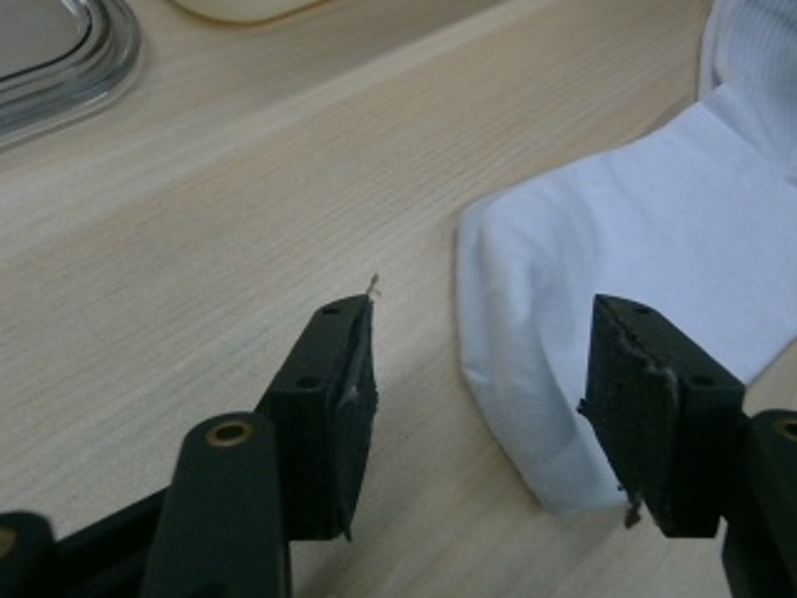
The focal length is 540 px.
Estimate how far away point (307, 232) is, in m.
0.148
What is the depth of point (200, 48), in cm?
16.9
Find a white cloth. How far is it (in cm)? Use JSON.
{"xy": [735, 223], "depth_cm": 18.6}
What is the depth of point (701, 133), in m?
0.201
